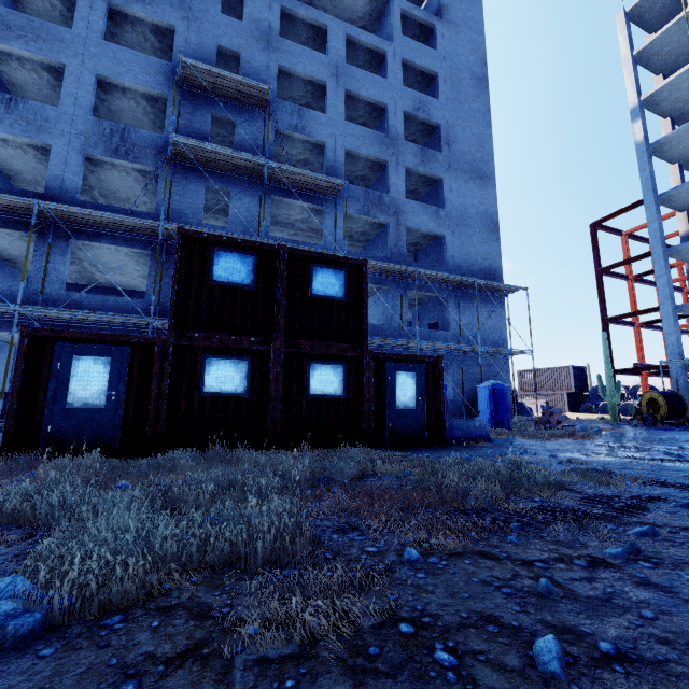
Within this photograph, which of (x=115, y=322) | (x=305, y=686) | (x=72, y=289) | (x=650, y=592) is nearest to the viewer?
(x=305, y=686)

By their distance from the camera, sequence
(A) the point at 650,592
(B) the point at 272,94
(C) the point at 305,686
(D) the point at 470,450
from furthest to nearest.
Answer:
(B) the point at 272,94 > (D) the point at 470,450 > (A) the point at 650,592 > (C) the point at 305,686

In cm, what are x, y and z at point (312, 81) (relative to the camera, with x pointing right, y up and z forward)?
(-190, 1577, 2064)

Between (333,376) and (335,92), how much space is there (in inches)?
760

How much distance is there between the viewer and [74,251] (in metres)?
16.3

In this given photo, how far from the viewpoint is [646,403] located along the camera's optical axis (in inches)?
796

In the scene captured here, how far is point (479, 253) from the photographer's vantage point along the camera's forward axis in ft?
73.9

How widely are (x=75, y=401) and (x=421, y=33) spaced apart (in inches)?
1276

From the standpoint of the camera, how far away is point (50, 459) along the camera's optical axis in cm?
653

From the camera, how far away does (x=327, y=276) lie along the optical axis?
30.6ft

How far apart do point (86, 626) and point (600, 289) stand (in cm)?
3366

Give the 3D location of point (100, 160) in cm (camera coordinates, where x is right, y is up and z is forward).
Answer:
(-1132, 852, 1600)

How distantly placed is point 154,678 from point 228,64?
84.7 ft

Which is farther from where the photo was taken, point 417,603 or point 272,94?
point 272,94

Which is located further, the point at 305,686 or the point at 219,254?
the point at 219,254

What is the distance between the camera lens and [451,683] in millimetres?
1463

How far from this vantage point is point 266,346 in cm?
839

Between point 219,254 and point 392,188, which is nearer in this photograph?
point 219,254

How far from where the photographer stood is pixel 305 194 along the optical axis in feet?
60.5

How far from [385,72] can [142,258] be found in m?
19.1

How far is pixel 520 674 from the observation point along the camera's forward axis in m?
1.51

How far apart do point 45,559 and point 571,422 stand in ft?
89.5

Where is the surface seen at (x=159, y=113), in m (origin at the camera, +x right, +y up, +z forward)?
(-9.75, 12.19, 18.19)
